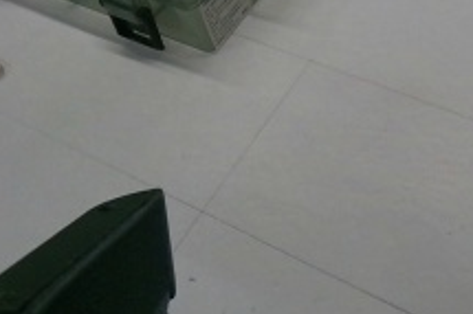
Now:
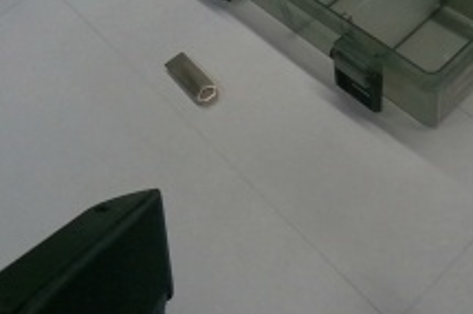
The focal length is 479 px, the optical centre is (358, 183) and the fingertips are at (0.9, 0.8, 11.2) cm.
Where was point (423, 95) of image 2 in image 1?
[186, 15]
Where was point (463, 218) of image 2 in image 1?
[249, 114]
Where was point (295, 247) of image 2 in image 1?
[102, 175]
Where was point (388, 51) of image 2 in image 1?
out of view
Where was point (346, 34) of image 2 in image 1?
out of view
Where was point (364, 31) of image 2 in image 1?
out of view
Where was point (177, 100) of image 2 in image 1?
out of view
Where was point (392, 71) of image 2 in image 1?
[157, 2]
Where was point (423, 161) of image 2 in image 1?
[209, 80]
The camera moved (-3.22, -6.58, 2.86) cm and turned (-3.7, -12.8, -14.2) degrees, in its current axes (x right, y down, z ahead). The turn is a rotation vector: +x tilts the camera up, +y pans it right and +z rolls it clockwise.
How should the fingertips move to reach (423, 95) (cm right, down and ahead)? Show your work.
Match in image 1: (186, 15)
Lens distortion: small
Without the rotation = (186, 15) rotated by (3.7, 12.8, 14.2) degrees = (344, -36)
Parallax in y = -36 - 95 = -131 px
Pixels from centre = -36 - 183 = -219 px
Depth = (focal length · move down - pixels from centre · move ahead) / parallax = (479 · (-6.58) - (-219) · 2.86) / (-131) = (-3151.82 - (-626.34)) / (-131) = -2525.48 / (-131) = 19.3 cm
Right of the camera = (x - centre x) · depth / focal length = (423 - 358) · 19.3 / 479 = 2.6 cm
Down from the camera = (y - centre y) · depth / focal length = (95 - 183) · 19.3 / 479 = -3.5 cm
Offset = (right, down, depth) - fingertips = (2.6, -3.5, 19.3) - (0.9, 0.8, 11.2) = (1.7, -4.3, 8.1) cm
If I closed now, would that point be between the fingertips? no
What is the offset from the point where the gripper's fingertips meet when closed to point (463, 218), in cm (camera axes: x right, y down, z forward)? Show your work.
Match in image 1: (249, 114)
Lens distortion: small
Without the rotation = (249, 114) rotated by (3.7, 12.8, 14.2) degrees = (380, 73)
Parallax in y = 73 - 218 = -145 px
Pixels from centre = 73 - 183 = -110 px
Depth = (focal length · move down - pixels from centre · move ahead) / parallax = (479 · (-6.58) - (-110) · 2.86) / (-145) = (-3151.82 - (-314.6)) / (-145) = -2837.22 / (-145) = 19.6 cm
Right of the camera = (x - centre x) · depth / focal length = (463 - 358) · 19.6 / 479 = 4.3 cm
Down from the camera = (y - centre y) · depth / focal length = (218 - 183) · 19.6 / 479 = 1.4 cm
Offset = (right, down, depth) - fingertips = (4.3, 1.4, 19.6) - (0.9, 0.8, 11.2) = (3.4, 0.6, 8.4) cm
If I closed now, would that point be between the fingertips? no
